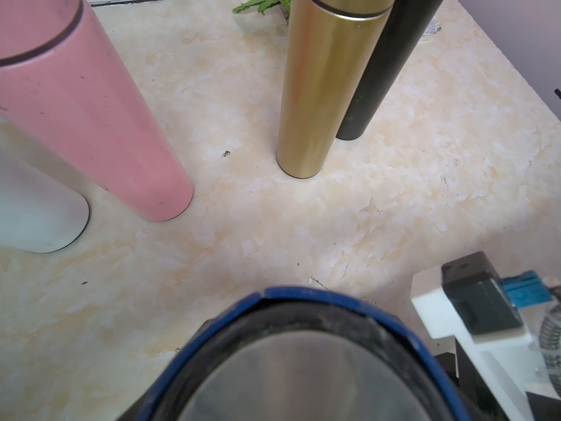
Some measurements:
Between the point at [519, 35] and the point at [469, 265], the one that lies farther from the camera is the point at [519, 35].
The point at [506, 105] is at a depth of 39 centimeters.
In camera coordinates, the point at [175, 282] has a depth of 25 centimeters.
From the lens, the point at [338, 36] is about 14 centimeters away.
From the lens, the point at [54, 235] is about 24 centimeters away.
The point at [83, 232] has a depth from the camera of 26 centimeters.
Going straight from the point at [83, 232] to the point at [338, 36] covers 30 centimeters.
